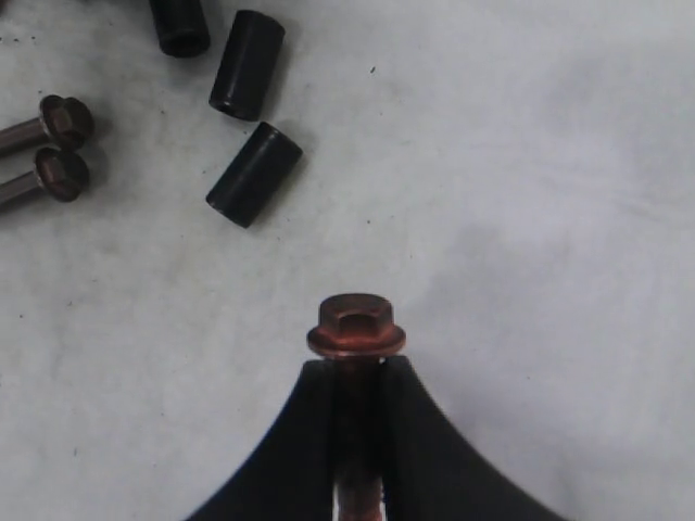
Compute the depth of the bolt at column 356, row 332 in camera coordinates. (in mm) 103 millimeters
For this image, determine the depth of point column 48, row 161. (in mm) 182 millimeters
I'd like the distance from the camera to point column 558, row 126. (in mm) 178 millimeters
How far into the scene is point column 618, row 181, counting from the camera? (in mm) 175 millimeters
Distance of point column 328, row 159 from the lens? (in mm) 186 millimeters
Estimate the distance between the camera and point column 204, row 192. (in mm) 189 millimeters
How far does point column 277, row 338 lie from the point of view of this shot? (in mm) 183 millimeters
